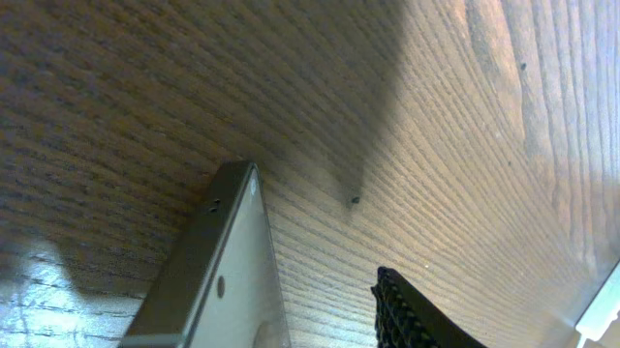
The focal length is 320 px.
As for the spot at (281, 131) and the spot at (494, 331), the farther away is the spot at (494, 331).
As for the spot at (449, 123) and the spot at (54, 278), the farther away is the spot at (449, 123).
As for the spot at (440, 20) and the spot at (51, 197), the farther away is the spot at (440, 20).
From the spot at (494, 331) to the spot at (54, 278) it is 31 centimeters.
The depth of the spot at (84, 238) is 7 centimeters.
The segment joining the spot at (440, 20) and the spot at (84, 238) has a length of 12 centimeters.
